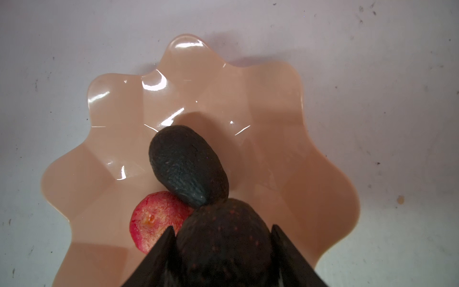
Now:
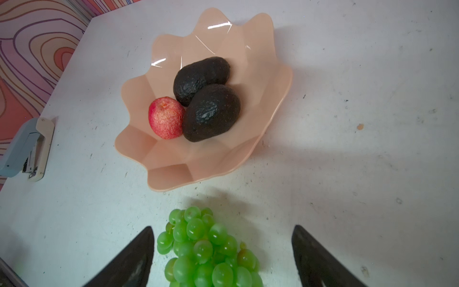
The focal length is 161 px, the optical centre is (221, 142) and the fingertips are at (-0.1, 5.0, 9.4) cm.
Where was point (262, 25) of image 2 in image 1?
[279, 76]
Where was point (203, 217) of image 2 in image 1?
out of view
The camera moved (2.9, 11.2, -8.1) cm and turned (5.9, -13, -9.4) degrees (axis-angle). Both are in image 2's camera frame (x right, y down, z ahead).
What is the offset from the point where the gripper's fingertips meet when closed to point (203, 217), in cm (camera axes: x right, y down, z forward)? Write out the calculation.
Same point in image 1: out of view, so can't triangulate
Depth by eye ≈ 17.7 cm
Right of the camera ≈ -2.0 cm
Down from the camera ≈ 7.7 cm
Offset = (right, down, depth) − fingertips = (-2.0, 7.7, 17.7) − (-0.1, 5.0, 9.4) = (-1.9, 2.7, 8.3) cm
Between the fingers? no
